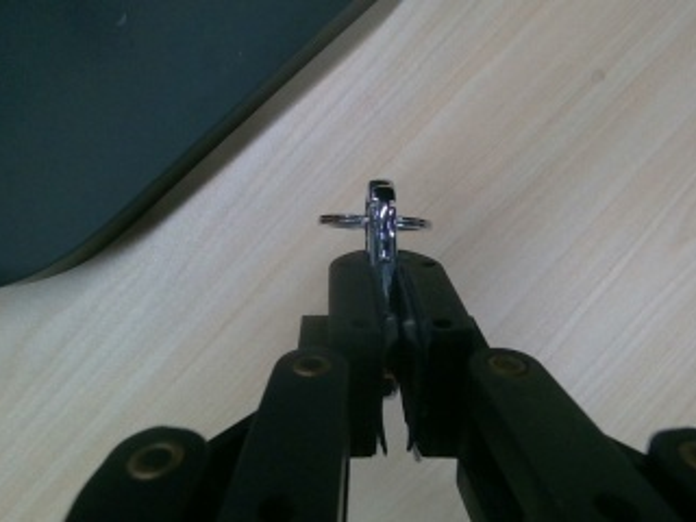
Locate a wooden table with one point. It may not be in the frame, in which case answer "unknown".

(581,183)

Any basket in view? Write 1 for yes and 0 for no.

0

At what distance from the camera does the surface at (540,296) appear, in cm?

20.9 cm

